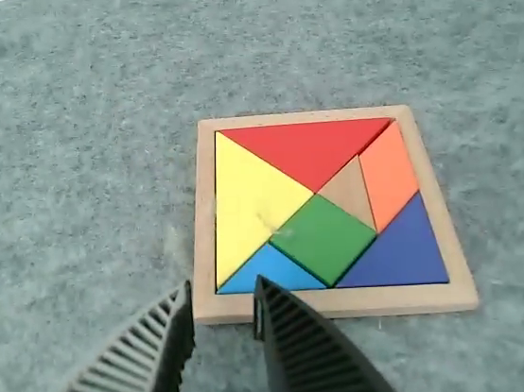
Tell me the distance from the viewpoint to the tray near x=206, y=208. roughly 21.3 cm
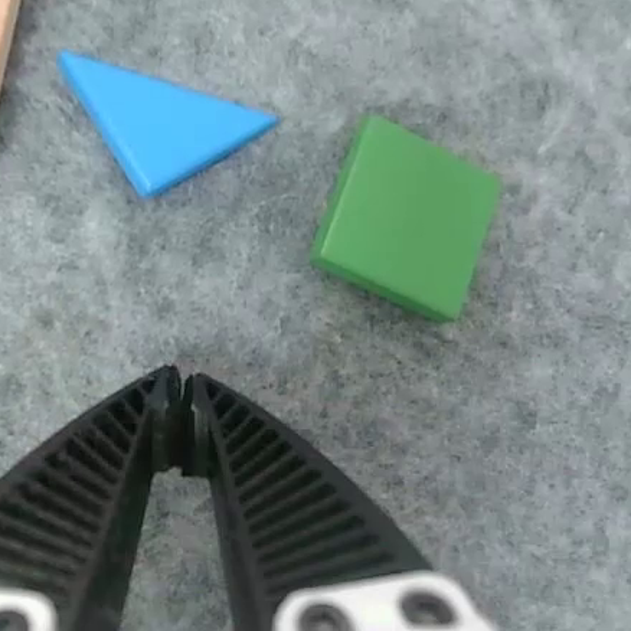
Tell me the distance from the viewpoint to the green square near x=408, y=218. roughly 14.4 cm
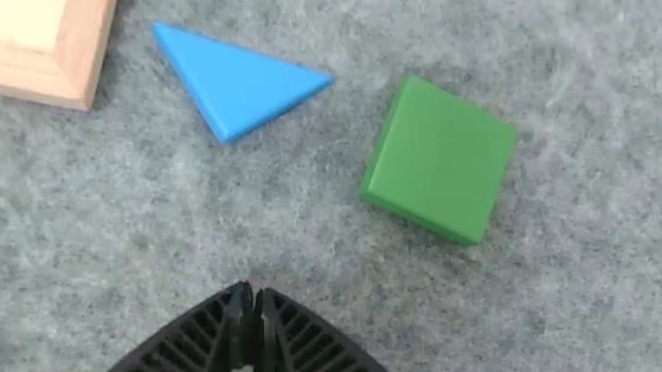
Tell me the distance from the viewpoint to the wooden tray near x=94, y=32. roughly 12.9 cm
